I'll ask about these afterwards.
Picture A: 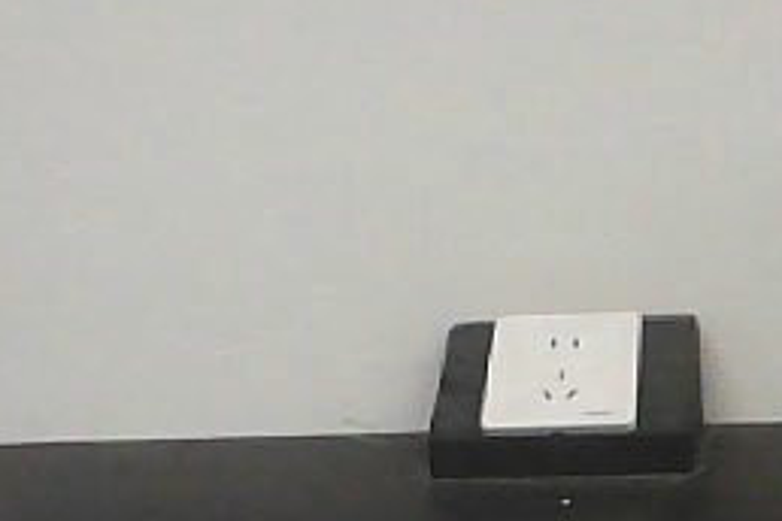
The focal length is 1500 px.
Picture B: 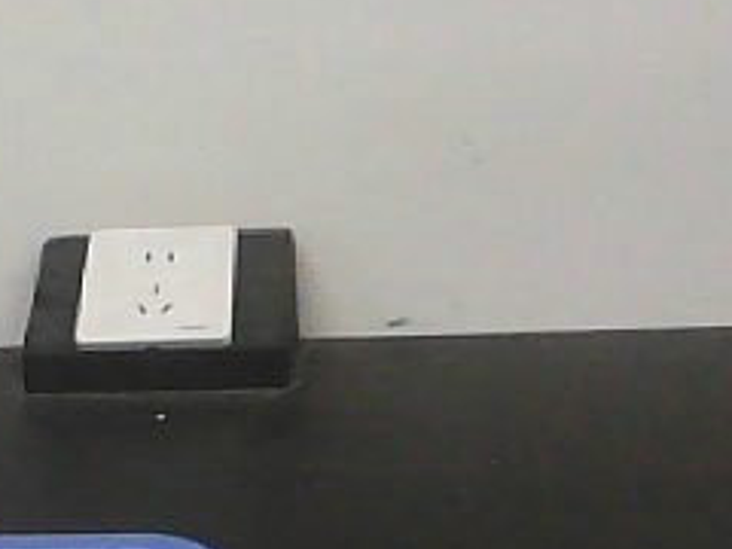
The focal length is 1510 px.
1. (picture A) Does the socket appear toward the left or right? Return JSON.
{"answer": "right"}
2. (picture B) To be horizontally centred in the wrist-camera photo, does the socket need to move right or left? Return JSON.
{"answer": "right"}
